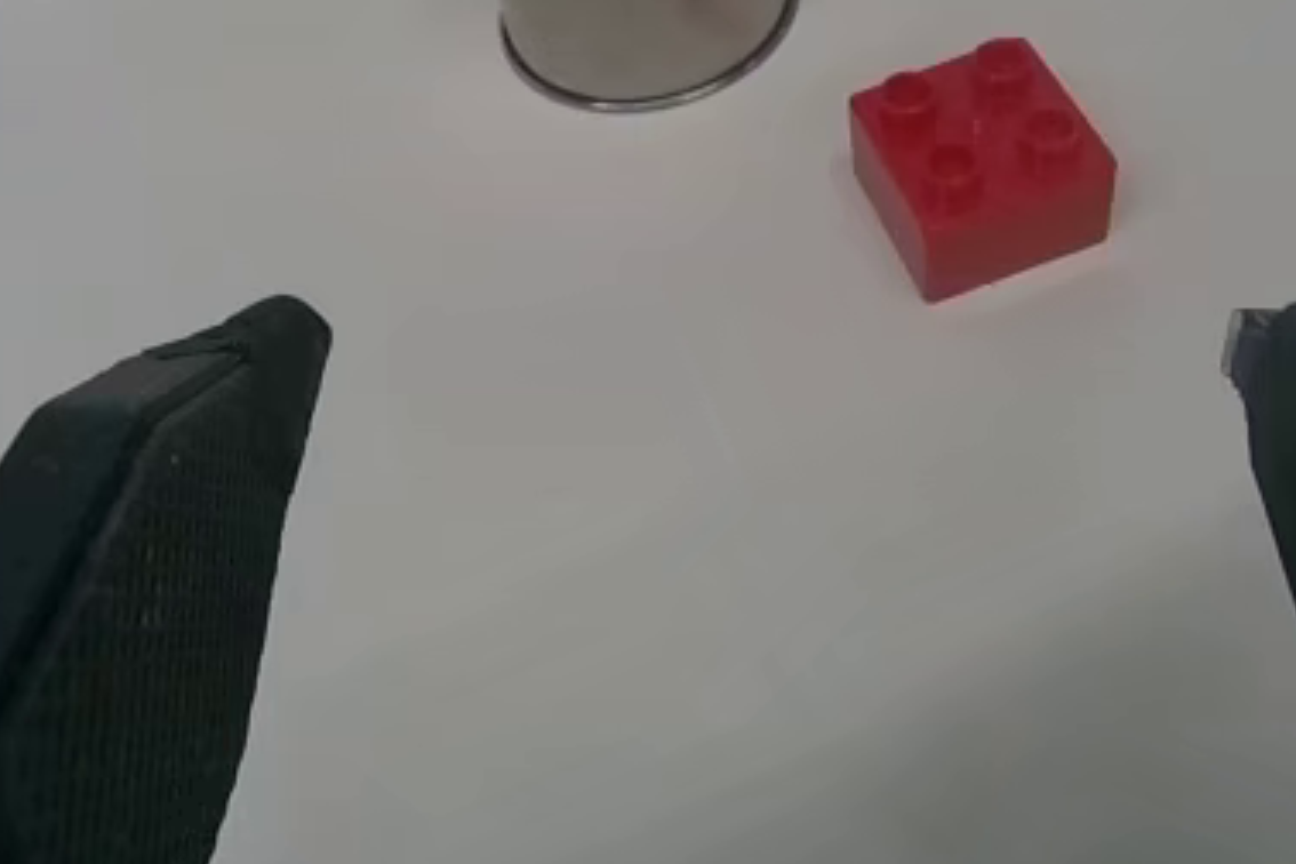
[request] I'd like to know the width of the block. Tell me briefly.
[reply] Probably around 3.5 cm.
[request] What's the distance to the block from the camera position? Tell me briefly.
[reply] Roughly 19.8 cm.
